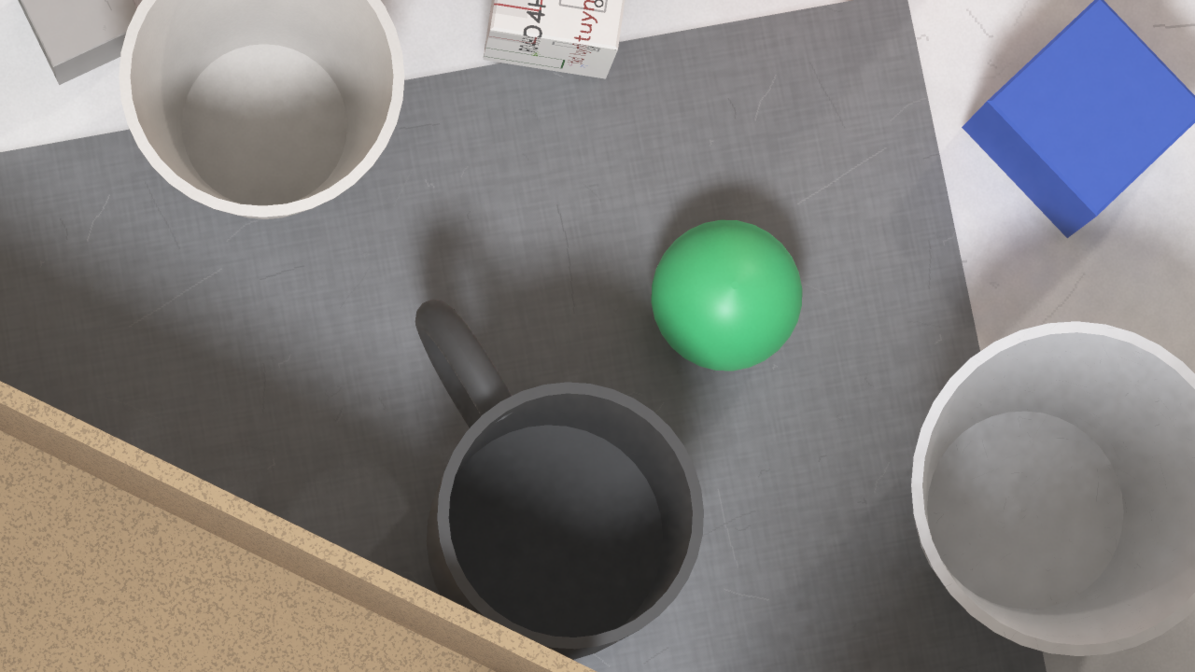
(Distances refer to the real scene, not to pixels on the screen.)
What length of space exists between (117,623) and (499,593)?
108 mm

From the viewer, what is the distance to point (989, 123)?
1.12m

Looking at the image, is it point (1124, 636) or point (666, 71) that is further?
point (666, 71)

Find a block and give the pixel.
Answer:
(1084,118)

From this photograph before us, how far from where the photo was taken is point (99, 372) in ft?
3.68

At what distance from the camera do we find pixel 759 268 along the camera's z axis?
1099 mm

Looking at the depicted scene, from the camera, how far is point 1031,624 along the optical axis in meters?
1.09

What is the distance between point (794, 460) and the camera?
1.14 m

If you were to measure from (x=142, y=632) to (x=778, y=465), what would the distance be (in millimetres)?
188

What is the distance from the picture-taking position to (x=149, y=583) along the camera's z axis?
43.85 inches

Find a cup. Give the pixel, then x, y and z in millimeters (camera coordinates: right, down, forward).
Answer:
(1063, 488), at (134, 44, 1136)

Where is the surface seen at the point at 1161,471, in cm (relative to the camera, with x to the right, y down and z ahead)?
(15.8, 3.8, 110.6)

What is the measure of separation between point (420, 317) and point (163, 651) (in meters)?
0.13

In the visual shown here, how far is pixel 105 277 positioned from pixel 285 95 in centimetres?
7.3

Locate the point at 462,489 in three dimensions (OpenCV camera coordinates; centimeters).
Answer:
(-3.8, 4.4, 112.3)

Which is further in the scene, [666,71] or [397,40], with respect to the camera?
[666,71]

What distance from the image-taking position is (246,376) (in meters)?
1.13

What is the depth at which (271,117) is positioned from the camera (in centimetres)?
113.1
